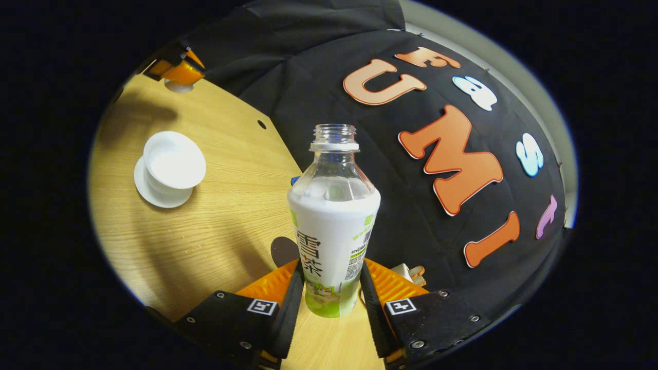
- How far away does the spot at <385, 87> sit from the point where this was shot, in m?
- I'd say 0.519 meters.
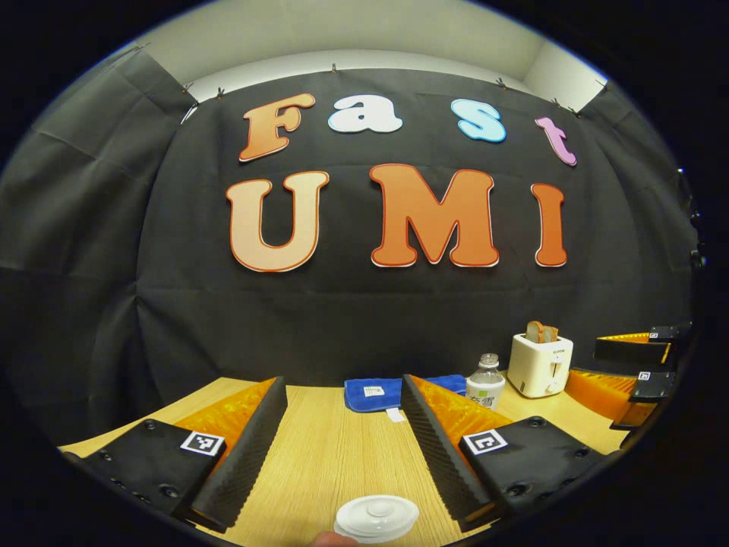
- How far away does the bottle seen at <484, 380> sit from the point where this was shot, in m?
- I'd say 0.276 meters.
